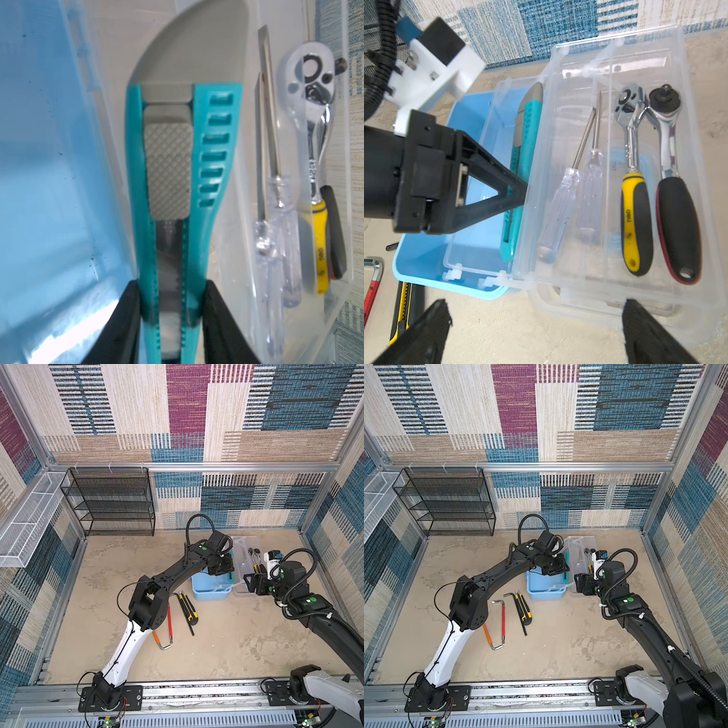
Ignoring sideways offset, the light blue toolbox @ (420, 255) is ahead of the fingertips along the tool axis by 0.162 m.
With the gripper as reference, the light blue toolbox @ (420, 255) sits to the left.
